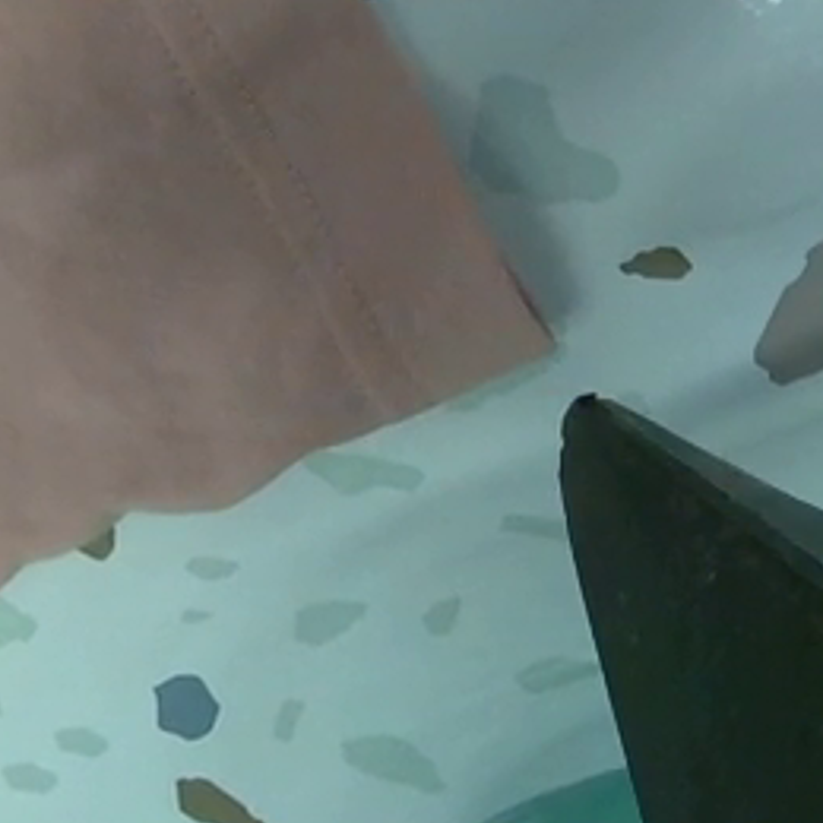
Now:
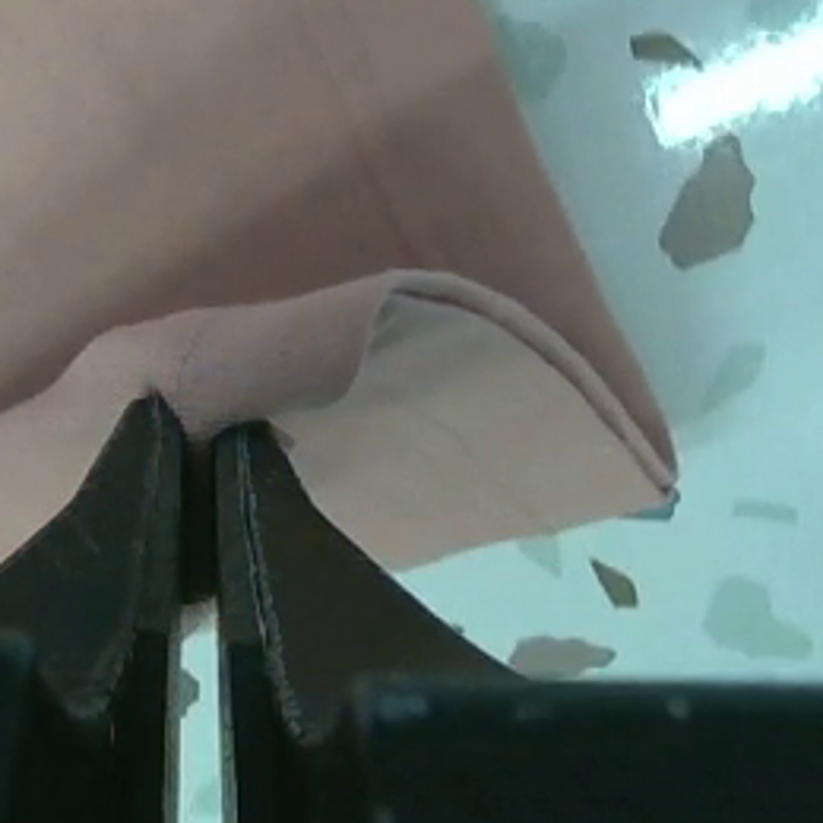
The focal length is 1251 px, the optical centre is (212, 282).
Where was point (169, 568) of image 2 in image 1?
on the gripper
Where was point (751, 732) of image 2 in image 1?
on the gripper
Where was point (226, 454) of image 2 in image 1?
on the gripper
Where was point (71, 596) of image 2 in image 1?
on the gripper
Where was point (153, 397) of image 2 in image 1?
on the gripper
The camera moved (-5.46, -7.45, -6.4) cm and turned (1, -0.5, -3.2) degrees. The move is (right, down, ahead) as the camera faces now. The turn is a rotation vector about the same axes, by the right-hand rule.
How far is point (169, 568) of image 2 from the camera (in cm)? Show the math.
Match in image 1: it moves with the camera, so can't triangulate
Estimated depth ≈ 9.2 cm
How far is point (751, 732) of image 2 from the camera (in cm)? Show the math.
Match in image 1: it moves with the camera, so can't triangulate
Estimated depth ≈ 3.2 cm
